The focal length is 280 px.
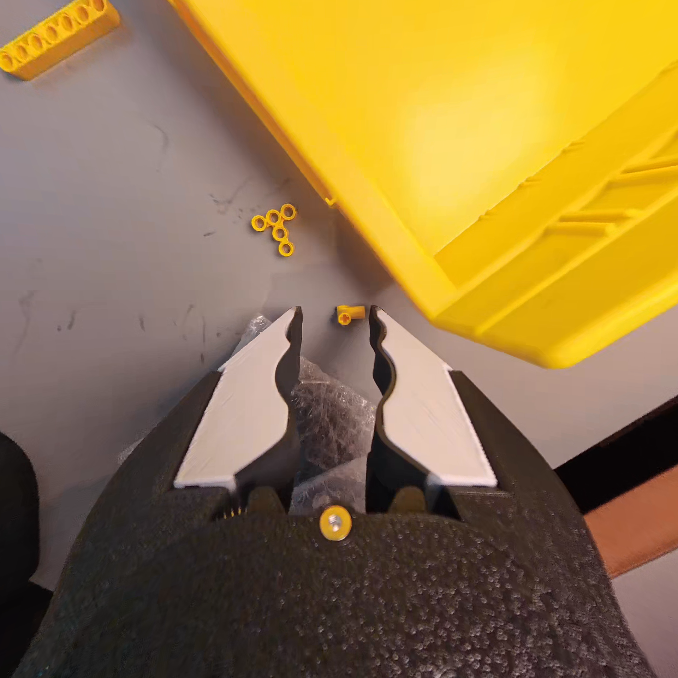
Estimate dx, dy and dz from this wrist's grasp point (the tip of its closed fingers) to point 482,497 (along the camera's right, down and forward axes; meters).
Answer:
(0.030, 0.048, -0.093)

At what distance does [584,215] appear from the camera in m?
0.093

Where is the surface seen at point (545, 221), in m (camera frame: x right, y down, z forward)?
(0.077, -0.044, 0.105)

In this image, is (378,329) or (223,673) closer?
(223,673)

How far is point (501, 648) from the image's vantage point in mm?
39

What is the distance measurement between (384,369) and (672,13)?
0.195 m

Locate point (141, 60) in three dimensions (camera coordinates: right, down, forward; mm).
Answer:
(-89, -126, 128)

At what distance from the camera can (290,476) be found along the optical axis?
0.251 feet

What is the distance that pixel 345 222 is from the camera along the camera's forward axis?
0.152m

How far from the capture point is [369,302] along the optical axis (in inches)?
6.60

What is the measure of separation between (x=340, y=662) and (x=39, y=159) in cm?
22.5

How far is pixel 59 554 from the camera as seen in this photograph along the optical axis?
24.7cm

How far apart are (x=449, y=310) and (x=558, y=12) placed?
0.137 m

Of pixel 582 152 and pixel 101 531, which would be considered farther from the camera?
pixel 582 152

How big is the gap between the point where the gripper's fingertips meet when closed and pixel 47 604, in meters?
0.399

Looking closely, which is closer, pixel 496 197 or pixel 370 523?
pixel 370 523

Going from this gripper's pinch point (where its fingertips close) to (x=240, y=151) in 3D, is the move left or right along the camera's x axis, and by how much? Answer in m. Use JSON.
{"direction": "left", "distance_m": 0.049}

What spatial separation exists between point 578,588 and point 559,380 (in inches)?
6.80

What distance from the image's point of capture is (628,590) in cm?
16.2

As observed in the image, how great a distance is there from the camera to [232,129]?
13.8cm

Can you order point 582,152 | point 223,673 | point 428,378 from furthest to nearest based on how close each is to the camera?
point 582,152 > point 428,378 > point 223,673

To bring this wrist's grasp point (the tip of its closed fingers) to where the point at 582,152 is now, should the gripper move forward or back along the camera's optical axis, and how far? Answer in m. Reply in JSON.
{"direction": "back", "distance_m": 0.029}

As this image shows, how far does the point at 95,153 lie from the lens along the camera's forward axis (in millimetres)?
141

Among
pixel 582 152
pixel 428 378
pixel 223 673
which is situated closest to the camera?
pixel 223 673

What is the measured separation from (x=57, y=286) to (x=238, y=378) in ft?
0.513

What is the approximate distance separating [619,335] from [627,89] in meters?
0.146

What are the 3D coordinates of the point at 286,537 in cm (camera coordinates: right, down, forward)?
(-0.9, 3.5, 5.0)
